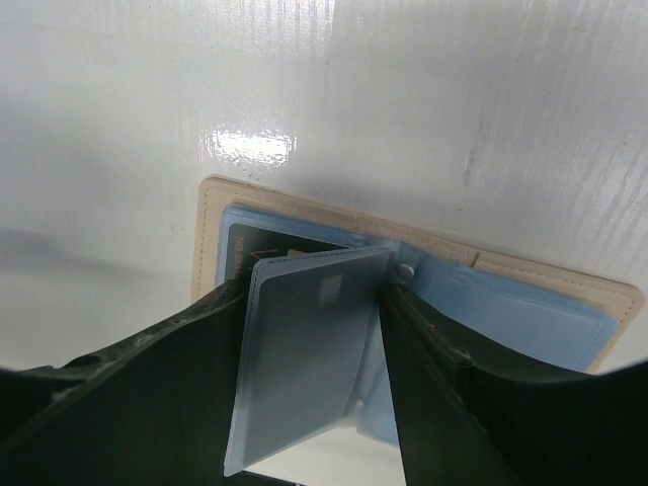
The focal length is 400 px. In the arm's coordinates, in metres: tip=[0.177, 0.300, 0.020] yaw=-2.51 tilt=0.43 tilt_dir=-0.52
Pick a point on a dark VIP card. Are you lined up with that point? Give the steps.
Dark VIP card: pixel (250, 243)
Spot straight below the gripper: (314, 289)
Offset right in the picture ≈ -0.023 m
Offset up in the picture ≈ 0.017 m
Picture right, in the arm's axes = (cos(yaw), sin(yaw)) = (cos(-2.51), sin(-2.51)) = (-0.807, -0.590)
Picture up, in the arm's axes = (-sin(yaw), cos(yaw)) = (0.590, -0.807)
Move = offset right × picture right + offset up × picture up = -0.023 × (-0.807, -0.590) + 0.017 × (0.590, -0.807) = (0.029, 0.000) m
New position = tip + move = (0.177, 0.300) + (0.029, 0.000) = (0.206, 0.300) m
Distance to move = √(0.029² + 0.000²) = 0.029 m
Lined up (within 0.02 m)? 0.029 ≥ 0.02, so no
